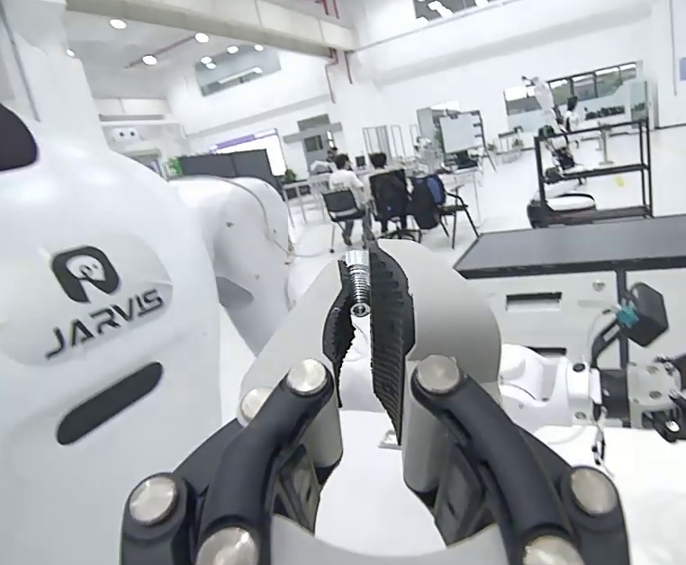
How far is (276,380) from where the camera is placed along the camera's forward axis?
0.304ft

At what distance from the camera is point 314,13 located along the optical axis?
22.026ft

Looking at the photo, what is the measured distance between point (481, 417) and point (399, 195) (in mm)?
4565

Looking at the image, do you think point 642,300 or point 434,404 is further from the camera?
point 642,300

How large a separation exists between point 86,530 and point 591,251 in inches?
35.81

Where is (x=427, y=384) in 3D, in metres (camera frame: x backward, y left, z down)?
(-0.085, -0.016, 0.020)

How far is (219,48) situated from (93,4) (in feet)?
6.189

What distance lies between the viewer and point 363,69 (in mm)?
7232

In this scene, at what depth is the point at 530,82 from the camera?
5734 mm

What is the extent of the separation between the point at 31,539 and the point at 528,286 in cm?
84.7

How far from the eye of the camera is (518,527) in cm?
6.0

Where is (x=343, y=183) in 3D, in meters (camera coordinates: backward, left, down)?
(-4.874, 0.044, -1.091)

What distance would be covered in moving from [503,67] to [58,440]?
726.1 centimetres

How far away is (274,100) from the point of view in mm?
6759

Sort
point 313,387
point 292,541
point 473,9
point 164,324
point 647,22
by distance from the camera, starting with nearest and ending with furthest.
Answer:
point 292,541 < point 313,387 < point 164,324 < point 647,22 < point 473,9

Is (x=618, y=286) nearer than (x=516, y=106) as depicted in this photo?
Yes

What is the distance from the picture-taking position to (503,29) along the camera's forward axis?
6.044 metres

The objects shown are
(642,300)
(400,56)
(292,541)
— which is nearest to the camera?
(292,541)

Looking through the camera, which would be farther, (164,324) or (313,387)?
(164,324)

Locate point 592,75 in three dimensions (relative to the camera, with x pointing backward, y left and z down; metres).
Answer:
(-5.630, -3.501, -2.967)

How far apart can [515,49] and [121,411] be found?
286.54 inches

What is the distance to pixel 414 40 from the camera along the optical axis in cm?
668.3

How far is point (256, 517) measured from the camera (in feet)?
0.215
